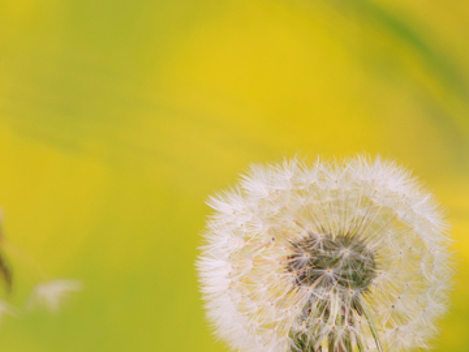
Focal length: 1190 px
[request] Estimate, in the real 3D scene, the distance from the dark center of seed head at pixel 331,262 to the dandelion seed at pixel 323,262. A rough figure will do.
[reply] 2 millimeters
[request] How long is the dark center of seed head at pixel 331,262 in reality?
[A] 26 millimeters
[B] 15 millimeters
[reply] B
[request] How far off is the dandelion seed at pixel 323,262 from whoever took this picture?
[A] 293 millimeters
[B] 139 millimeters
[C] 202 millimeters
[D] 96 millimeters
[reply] C
